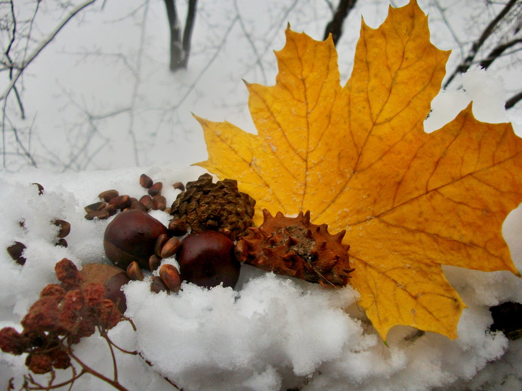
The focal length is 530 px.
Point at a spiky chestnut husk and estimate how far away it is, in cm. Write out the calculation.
Pixel: (297, 250)
Opposite edges: (245, 236), (353, 269)
Size in the image = √((353 - 245)² + (269 - 236)²) = 113 px
Real size ≈ 5.2 cm
Depth = focal length · real size / size in the image = 530 · 5.2 / 113 = 24.4 cm
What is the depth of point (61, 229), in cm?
26.2
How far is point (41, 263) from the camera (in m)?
0.245
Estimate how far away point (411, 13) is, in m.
0.242
